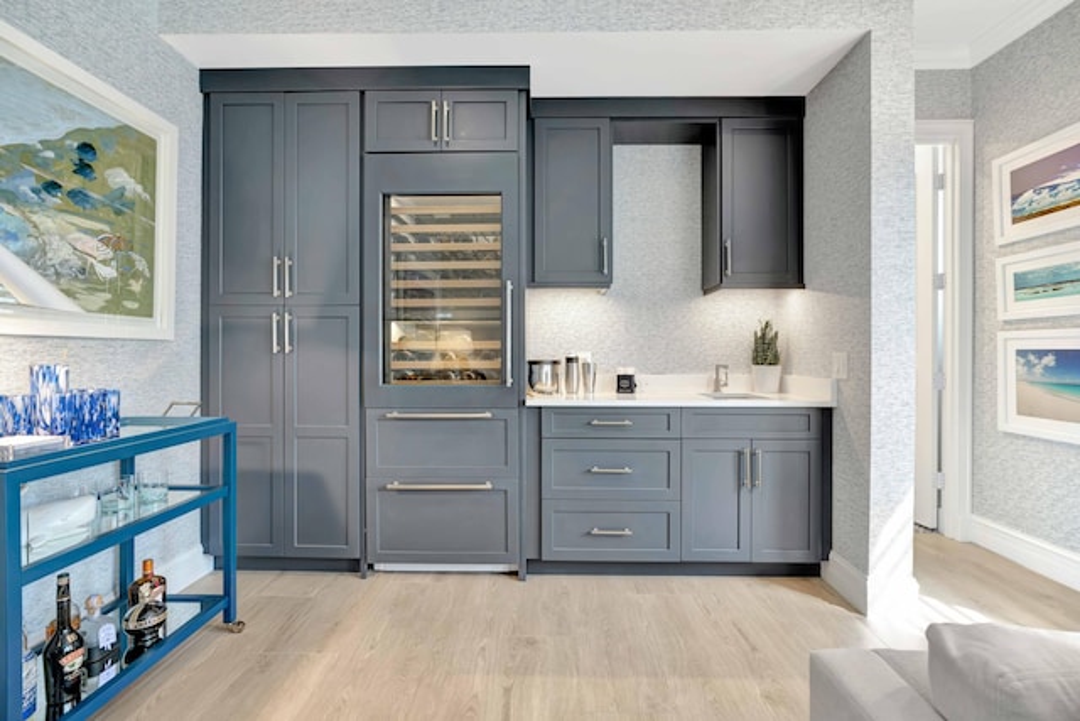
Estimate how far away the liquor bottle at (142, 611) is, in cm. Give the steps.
Edge pixels: (144, 559), (144, 652)
Real size ≈ 32.7 cm
Apparent size = 652 - 559 = 93 px
Focal length ≈ 590 px
Distance = focal length * real size / apparent size = 590 * 32.7 / 93 = 207.5 cm
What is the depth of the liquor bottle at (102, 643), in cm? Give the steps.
Edge pixels: (97, 594), (102, 686)
Real size ≈ 28.8 cm
Apparent size = sqrt((102 - 97)^2 + (686 - 594)^2) = 92 px
Distance = focal length * real size / apparent size = 590 * 28.8 / 92 = 184.7 cm
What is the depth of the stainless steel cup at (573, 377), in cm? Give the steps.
Edge pixels: (572, 355), (572, 395)
Real size ≈ 22.8 cm
Apparent size = 395 - 355 = 40 px
Distance = focal length * real size / apparent size = 590 * 22.8 / 40 = 336.3 cm
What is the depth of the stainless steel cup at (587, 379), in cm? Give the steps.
Edge pixels: (588, 361), (589, 396)
Real size ≈ 20.4 cm
Apparent size = sqrt((589 - 588)^2 + (396 - 361)^2) = 35 px
Distance = focal length * real size / apparent size = 590 * 20.4 / 35 = 343.9 cm
